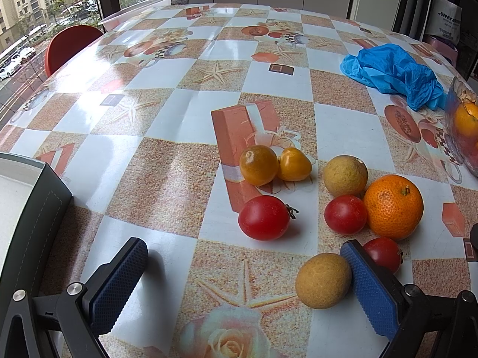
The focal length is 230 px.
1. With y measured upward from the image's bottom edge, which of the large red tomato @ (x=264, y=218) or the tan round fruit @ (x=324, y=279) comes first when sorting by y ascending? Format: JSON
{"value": "the tan round fruit"}
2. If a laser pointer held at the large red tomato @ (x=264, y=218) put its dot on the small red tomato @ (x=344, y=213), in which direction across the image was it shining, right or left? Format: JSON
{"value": "right"}
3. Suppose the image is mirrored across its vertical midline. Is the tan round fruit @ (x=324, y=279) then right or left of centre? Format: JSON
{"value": "left"}
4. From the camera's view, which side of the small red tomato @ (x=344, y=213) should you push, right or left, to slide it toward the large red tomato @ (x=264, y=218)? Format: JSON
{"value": "right"}
